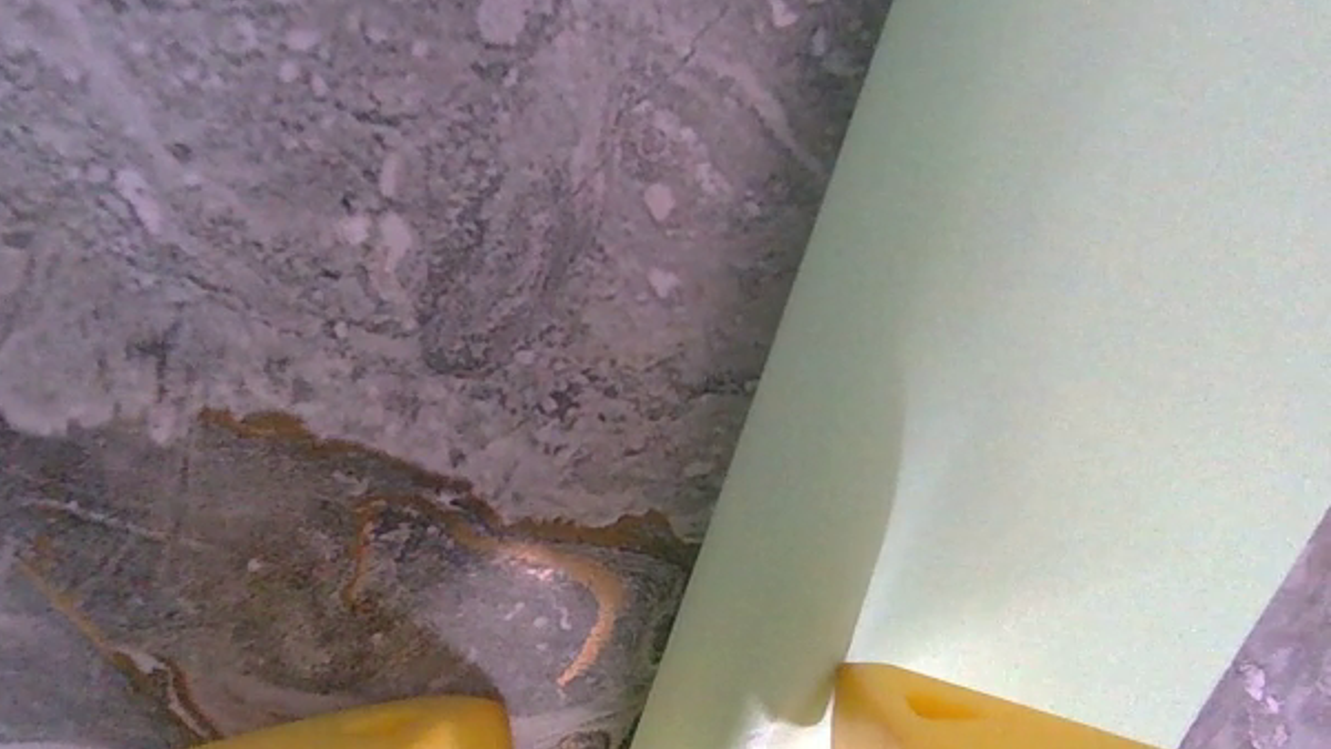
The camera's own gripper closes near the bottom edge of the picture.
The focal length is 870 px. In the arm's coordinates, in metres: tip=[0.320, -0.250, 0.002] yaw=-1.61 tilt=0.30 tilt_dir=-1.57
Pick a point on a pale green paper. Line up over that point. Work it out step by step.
Pale green paper: at (1044, 397)
Where the gripper would land: (644, 711)
Error right in the picture ≈ 0.045 m
Error up in the picture ≈ 0.031 m
Picture right, in the arm's axes = (cos(yaw), sin(yaw)) = (cos(-1.61), sin(-1.61)) = (-0.039, -0.999)
Picture up, in the arm's axes = (-sin(yaw), cos(yaw)) = (0.999, -0.039)
Move = error right · picture right + error up · picture up = 0.045 · (-0.039, -0.999) + 0.031 · (0.999, -0.039) = (0.029, -0.046) m
New position = tip + move = (0.320, -0.250) + (0.029, -0.046) = (0.349, -0.296) m
Distance to move = √(0.029² + (-0.046)²) = 0.054 m
Lined up to begin with (within 0.02 m)? 0.054 ≥ 0.02, so no
